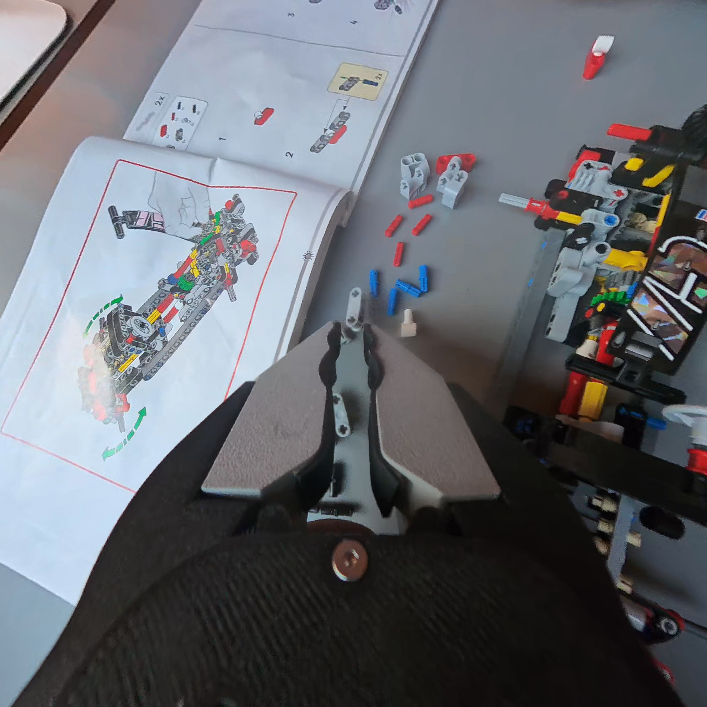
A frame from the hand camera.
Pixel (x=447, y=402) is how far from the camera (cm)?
8.7 centimetres

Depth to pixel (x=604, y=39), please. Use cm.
18.4 centimetres

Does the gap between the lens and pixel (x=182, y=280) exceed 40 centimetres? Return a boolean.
False

